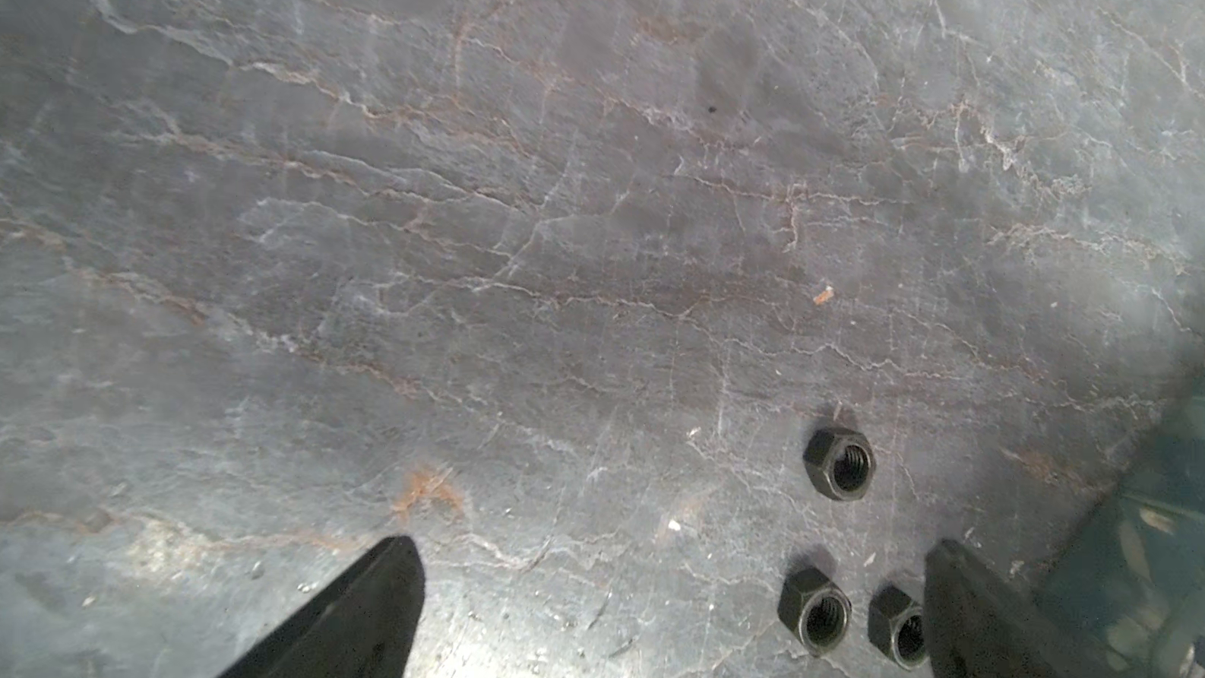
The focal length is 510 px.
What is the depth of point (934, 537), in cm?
19.8
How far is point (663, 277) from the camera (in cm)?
16.4
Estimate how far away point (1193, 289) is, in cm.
26.0
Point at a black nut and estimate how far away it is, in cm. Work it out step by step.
Pixel: (816, 607)
Edge pixels: (791, 630), (838, 589)
Apparent size = sqrt((838 - 791)^2 + (630 - 589)^2) = 62 px
Real size ≈ 2.0 cm
Distance from the camera = focal length * real size / apparent size = 510 * 2.0 / 62 = 16.5 cm
